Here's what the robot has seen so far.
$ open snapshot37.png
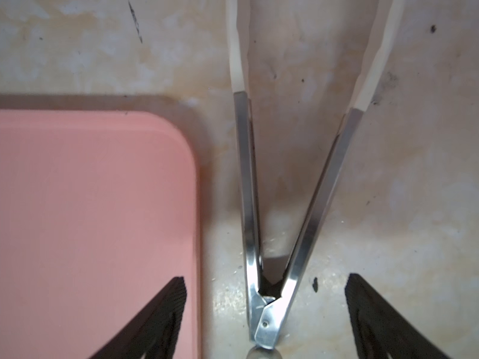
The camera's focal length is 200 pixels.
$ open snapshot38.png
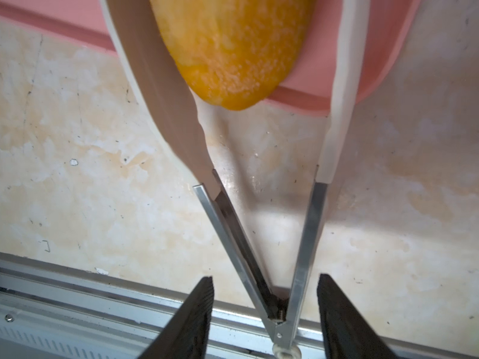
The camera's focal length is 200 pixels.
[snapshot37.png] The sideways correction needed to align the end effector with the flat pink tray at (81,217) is 12.3 cm left.
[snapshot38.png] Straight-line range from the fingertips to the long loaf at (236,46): 9.5 cm.
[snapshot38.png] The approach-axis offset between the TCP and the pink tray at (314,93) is 5.4 cm.
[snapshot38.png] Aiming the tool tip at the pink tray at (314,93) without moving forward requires 2.9 cm right and 7.6 cm up.
